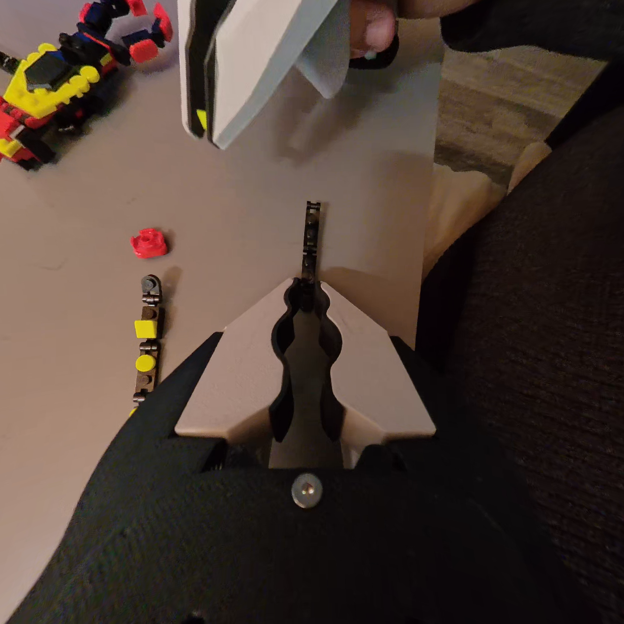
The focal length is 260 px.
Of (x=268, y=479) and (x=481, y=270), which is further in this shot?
(x=481, y=270)

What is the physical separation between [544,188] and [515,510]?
178 mm

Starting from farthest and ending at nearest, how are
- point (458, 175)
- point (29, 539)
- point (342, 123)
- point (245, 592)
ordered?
1. point (458, 175)
2. point (342, 123)
3. point (29, 539)
4. point (245, 592)

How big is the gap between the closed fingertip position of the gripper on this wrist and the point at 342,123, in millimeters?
123

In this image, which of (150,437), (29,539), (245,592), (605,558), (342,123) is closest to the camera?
(245,592)

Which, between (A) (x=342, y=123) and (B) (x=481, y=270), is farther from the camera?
(A) (x=342, y=123)

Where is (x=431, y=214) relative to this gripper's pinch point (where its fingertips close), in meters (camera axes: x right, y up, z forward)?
(0.110, 0.076, 0.090)

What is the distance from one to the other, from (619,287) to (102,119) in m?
0.280

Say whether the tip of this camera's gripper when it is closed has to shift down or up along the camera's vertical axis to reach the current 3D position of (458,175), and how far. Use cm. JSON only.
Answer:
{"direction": "up", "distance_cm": 12.3}

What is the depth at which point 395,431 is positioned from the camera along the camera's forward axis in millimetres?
64

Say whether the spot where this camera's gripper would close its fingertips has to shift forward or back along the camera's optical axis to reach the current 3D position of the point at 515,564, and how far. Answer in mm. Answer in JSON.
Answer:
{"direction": "back", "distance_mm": 111}

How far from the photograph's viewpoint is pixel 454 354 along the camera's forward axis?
0.458 ft

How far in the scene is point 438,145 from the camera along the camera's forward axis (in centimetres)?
111.1

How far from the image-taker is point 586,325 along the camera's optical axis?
0.113 metres

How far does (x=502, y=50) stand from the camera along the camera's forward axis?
129.3 cm

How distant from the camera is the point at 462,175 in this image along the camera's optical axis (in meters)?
0.263

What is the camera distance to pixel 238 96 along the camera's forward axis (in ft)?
0.279

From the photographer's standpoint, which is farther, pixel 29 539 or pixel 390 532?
pixel 29 539

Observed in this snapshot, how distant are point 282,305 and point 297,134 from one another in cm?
13.2

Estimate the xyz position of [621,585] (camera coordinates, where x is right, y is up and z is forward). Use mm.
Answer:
(102, -90, 86)

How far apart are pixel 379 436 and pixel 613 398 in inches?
4.14

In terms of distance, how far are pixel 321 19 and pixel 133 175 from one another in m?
0.129

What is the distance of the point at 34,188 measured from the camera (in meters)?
0.142

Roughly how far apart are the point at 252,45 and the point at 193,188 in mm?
94

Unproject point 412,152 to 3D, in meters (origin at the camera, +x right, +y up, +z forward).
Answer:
(0.072, 0.113, 0.186)

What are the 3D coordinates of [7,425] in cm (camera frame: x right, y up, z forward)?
(-13.8, -5.2, 11.9)

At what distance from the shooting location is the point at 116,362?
13.1 cm
